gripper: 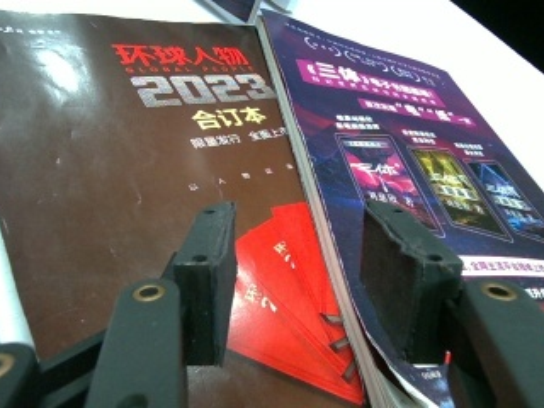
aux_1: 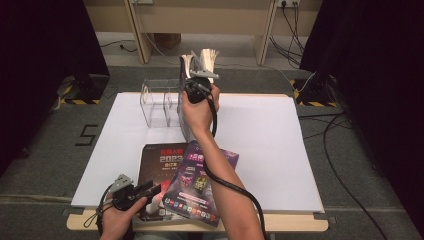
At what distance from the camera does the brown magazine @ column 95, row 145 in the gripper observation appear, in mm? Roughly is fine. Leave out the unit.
146

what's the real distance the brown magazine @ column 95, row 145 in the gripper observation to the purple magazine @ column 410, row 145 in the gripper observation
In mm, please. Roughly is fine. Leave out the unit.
163

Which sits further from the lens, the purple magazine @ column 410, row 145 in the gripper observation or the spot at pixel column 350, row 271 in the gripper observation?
purple magazine @ column 410, row 145 in the gripper observation

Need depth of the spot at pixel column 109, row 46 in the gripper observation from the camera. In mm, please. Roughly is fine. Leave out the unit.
189

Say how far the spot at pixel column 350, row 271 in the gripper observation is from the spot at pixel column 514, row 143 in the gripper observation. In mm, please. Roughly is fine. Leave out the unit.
265

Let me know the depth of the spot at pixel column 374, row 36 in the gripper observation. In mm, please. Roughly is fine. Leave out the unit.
361

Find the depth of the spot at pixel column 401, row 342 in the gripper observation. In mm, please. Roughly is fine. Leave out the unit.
79

